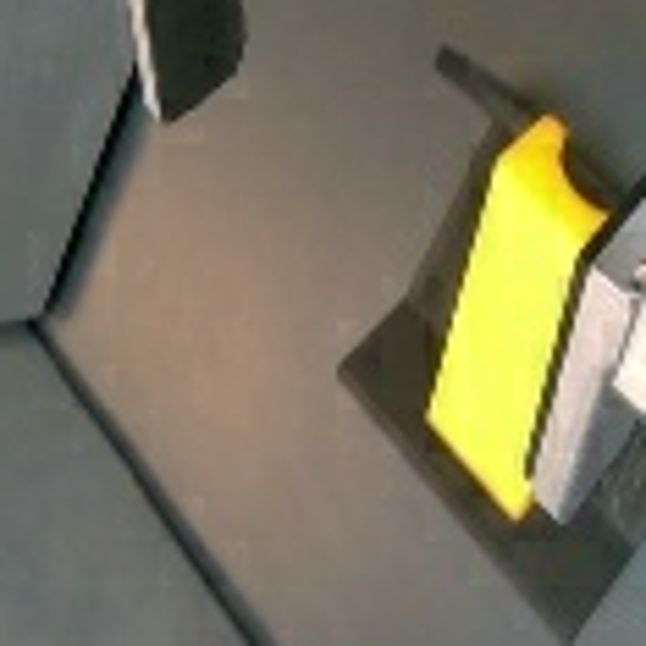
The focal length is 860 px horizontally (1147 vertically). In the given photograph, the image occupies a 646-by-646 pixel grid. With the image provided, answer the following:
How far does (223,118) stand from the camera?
422 millimetres

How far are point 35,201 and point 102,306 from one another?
53 mm

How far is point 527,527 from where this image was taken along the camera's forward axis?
1.052ft

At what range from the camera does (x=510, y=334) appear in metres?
0.284

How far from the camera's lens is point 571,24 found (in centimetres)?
33.7

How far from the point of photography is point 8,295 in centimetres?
46.6

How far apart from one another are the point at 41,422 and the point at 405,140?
0.227m

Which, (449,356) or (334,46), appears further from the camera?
(334,46)

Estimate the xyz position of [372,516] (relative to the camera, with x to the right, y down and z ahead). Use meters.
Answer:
(0.022, 0.065, 0.383)

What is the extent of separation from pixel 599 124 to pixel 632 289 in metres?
0.241

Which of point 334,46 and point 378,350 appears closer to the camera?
point 378,350

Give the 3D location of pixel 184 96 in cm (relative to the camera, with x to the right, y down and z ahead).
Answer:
(-2.5, -3.1, 15.9)

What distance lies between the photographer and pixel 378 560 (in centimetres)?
38.2

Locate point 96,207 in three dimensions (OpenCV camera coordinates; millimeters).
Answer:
(-121, -46, 465)

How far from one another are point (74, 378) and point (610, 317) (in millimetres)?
406

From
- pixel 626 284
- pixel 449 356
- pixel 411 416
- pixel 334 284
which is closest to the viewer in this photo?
pixel 626 284

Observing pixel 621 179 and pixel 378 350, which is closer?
pixel 621 179

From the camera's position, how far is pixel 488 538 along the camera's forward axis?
318 mm

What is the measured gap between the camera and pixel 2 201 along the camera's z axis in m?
0.450

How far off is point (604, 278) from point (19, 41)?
37.9 cm

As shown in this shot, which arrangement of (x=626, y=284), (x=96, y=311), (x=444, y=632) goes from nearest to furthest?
(x=626, y=284) → (x=444, y=632) → (x=96, y=311)

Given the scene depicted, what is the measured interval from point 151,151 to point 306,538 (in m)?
0.167

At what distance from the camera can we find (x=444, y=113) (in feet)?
1.195
